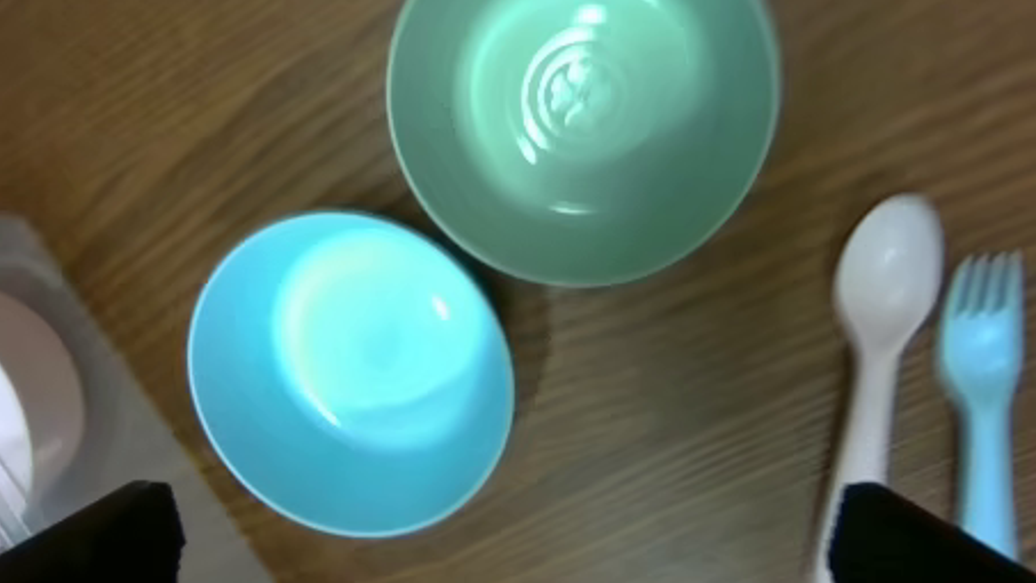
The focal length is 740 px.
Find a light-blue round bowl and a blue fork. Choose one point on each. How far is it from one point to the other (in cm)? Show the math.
Light-blue round bowl: at (346, 348), depth ≈ 30.9 cm
Blue fork: at (982, 339), depth ≈ 25.9 cm
Difference across the image ≈ 23.3 cm
Depth difference = 30.9 - 25.9 = 5.0 cm
Distance = sqrt(difference across the image^2 + depth difference^2) = sqrt(23.3^2 + 5.0^2) = 23.8 cm
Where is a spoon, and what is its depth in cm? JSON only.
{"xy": [890, 268], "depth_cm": 25.7}
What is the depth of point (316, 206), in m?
0.303
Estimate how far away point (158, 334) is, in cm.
32.7
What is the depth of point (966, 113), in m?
0.254
